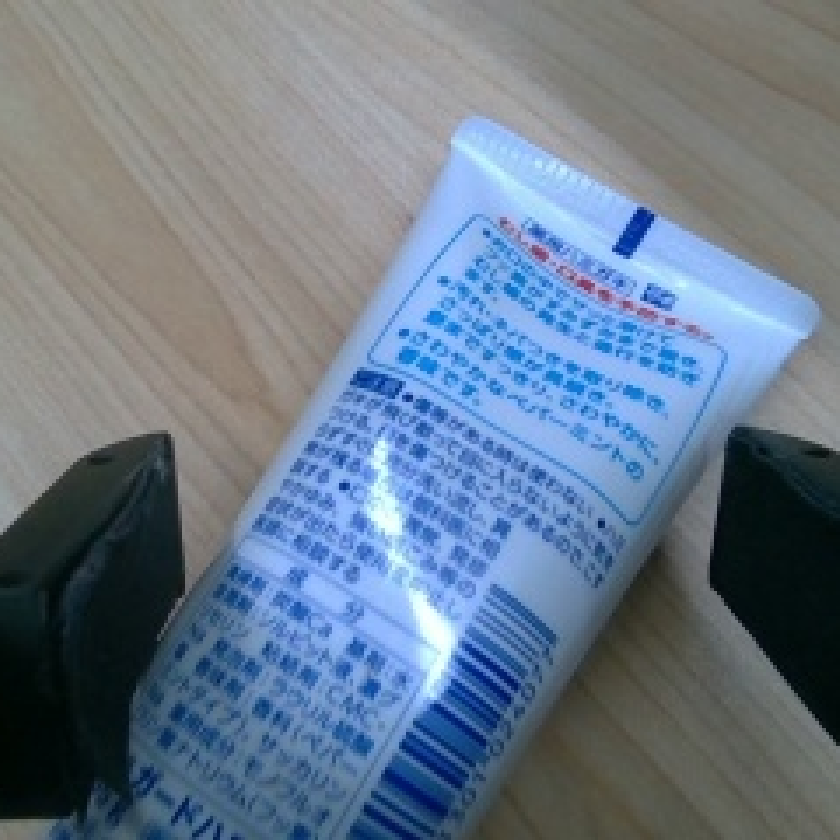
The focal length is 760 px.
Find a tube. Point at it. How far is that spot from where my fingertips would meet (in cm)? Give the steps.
Where the fingertips would meet: at (447, 464), depth ≈ 11.2 cm
Tube: at (523, 421), depth ≈ 9.5 cm
Forward = object depth − fingertip depth = 9.5 − 11.2 = -1.7 cm
Right of the fingertips ≈ 0.8 cm
Down from the fingertips ≈ -0.6 cm
Total distance = √(forward² + right² + down²) = √((-1.7)² + 0.8² + (-0.6)²) = 2.0 cm
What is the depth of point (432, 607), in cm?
8.5
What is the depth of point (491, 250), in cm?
11.0
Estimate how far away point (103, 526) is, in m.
0.070
